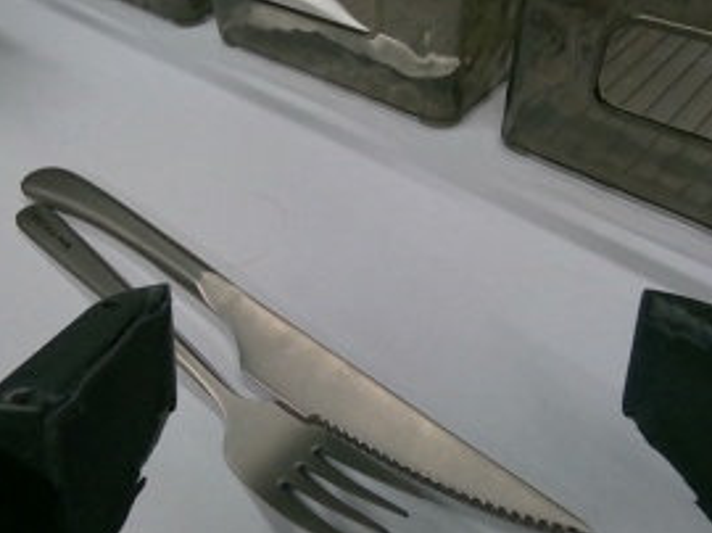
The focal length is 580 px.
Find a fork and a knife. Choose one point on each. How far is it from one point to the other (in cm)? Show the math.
Fork: pixel (283, 449), depth ~ 14.9 cm
Knife: pixel (294, 368), depth ~ 16.5 cm
Gap across the image ~ 1.9 cm
Depth gap = 16.5 - 14.9 = 1.6 cm
Straight-line distance = sqrt(gap across the image**2 + depth gap**2) = sqrt(1.9**2 + 1.6**2) = 2.5 cm
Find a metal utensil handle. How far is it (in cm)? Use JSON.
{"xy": [54, 186], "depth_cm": 22.7}
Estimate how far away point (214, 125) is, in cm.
25.4
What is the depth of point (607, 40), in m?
0.18
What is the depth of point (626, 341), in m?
0.16
